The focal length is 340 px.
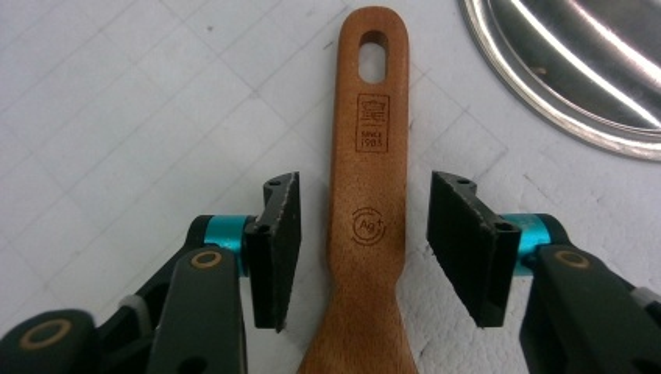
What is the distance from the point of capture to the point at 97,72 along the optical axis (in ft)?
0.400

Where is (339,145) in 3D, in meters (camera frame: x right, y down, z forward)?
(0.003, -0.013, 0.108)

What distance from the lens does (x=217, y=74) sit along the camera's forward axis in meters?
0.122

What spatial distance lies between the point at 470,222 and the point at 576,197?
0.066 metres

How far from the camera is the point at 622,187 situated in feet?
0.376

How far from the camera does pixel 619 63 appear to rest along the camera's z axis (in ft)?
0.380

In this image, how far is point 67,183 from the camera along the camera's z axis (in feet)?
0.379

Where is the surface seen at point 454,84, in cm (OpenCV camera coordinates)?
(4.4, -3.6, 12.1)

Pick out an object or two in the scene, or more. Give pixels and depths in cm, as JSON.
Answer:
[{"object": "white gridded mat", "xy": [117, 117], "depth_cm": 11.9}, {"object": "wooden spatula", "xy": [371, 187], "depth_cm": 10.5}]

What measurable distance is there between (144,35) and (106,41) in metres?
0.014

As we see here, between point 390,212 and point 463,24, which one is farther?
point 463,24

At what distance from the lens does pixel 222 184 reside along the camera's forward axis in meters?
0.115

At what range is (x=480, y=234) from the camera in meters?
0.071

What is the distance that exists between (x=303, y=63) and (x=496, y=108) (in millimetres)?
71

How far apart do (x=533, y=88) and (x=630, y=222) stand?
55mm

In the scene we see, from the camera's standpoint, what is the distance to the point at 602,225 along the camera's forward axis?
11.3 centimetres
